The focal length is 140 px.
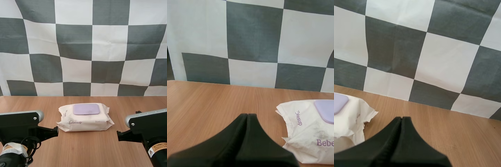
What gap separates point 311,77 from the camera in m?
0.42

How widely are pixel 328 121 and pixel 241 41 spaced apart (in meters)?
0.30

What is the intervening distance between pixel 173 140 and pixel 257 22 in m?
0.34

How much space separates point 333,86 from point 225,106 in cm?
34.7

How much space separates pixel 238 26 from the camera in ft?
1.24

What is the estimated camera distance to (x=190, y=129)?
11.65 inches

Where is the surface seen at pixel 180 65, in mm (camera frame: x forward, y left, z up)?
(477, 237, 61)

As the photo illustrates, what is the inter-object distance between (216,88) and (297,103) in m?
0.26

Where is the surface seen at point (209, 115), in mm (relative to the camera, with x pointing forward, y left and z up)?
(332, 97, -78)

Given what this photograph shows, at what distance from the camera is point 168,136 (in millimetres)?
282

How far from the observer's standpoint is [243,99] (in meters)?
0.39

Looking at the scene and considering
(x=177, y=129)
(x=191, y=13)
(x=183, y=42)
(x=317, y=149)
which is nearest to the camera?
(x=317, y=149)

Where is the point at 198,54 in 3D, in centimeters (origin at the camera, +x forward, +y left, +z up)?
(44.2, 16.4, 9.3)

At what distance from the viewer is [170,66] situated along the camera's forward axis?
2.48 m

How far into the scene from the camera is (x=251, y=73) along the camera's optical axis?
43.9cm

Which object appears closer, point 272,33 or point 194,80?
point 272,33

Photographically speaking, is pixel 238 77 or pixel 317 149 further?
pixel 238 77

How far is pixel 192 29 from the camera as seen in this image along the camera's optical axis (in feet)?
1.33

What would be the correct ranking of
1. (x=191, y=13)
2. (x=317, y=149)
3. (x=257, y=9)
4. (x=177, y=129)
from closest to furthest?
1. (x=317, y=149)
2. (x=177, y=129)
3. (x=257, y=9)
4. (x=191, y=13)

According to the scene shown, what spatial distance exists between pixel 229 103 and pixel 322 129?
0.790 feet

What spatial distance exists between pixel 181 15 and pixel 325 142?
1.508 feet

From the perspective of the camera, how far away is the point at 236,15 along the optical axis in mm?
366

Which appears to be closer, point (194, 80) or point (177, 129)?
point (177, 129)
